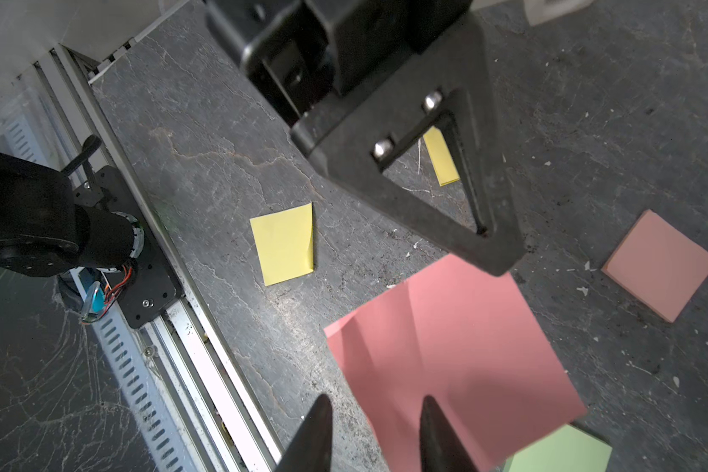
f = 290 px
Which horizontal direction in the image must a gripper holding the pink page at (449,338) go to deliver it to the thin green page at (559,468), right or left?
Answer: right
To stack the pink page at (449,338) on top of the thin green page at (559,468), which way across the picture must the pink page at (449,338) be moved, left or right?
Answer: right
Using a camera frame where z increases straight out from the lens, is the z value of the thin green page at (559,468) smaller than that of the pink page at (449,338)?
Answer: no
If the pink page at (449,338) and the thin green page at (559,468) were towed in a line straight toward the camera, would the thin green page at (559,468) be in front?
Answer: no
